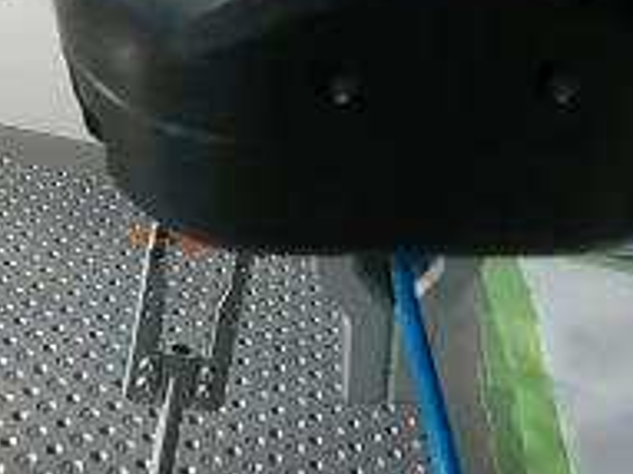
> How far from the surface at x=531, y=286 is the surface at x=67, y=170? Measure in millimeters. Answer in a sentence.
The vector from the surface at x=67, y=170 to the surface at x=531, y=286 has a length of 337 millimetres.
> How far from the surface at x=64, y=293 is the surface at x=134, y=419? Measure in millimeters. Answer in a sentence.
The vector from the surface at x=134, y=419 to the surface at x=64, y=293 has a length of 119 millimetres.
> How far from the surface at x=183, y=306 is the surface at x=538, y=273? Measure in millimeters. Answer in a sentence.
The vector from the surface at x=538, y=273 to the surface at x=183, y=306 has a length of 288 millimetres.
